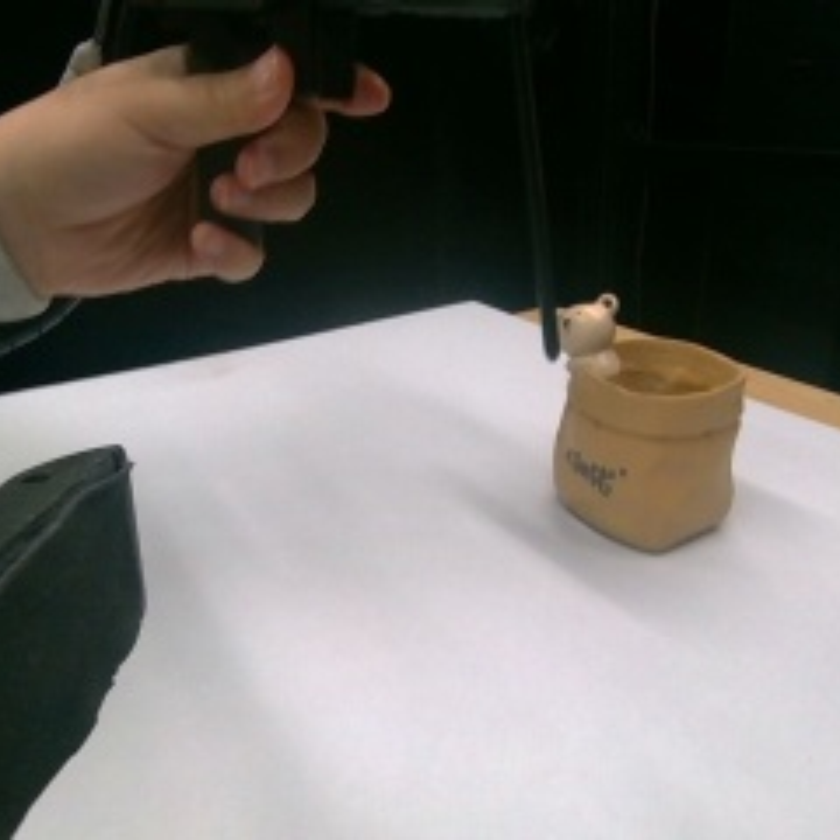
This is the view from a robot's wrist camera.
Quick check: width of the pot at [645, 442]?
7.7 cm wide.
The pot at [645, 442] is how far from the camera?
Looks like 32.1 cm.
